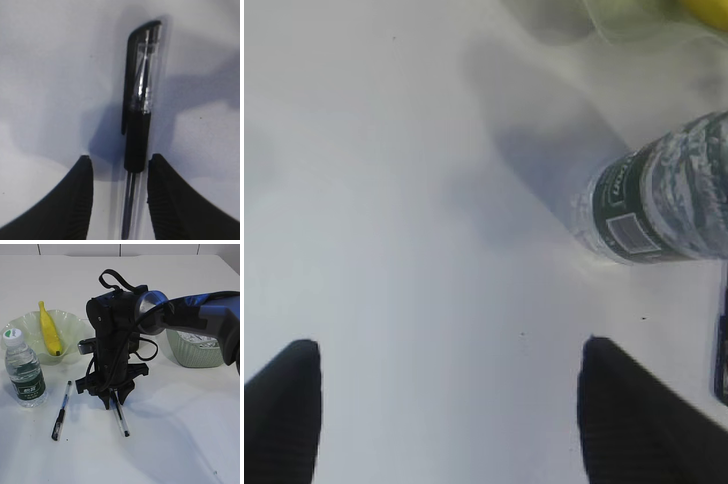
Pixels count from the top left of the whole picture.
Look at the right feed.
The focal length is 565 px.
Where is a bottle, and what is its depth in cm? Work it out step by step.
Pixel: (693, 197)
Edges: (686, 124), (694, 260)
Size in pixels = √((694 - 686)² + (260 - 124)²) = 136 px
Physical size ≈ 5.7 cm
Distance = focal length × physical size / size in pixels = 565 × 5.7 / 136 = 23.7 cm
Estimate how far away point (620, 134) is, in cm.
33.6
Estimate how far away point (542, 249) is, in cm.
32.2
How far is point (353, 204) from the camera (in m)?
0.310
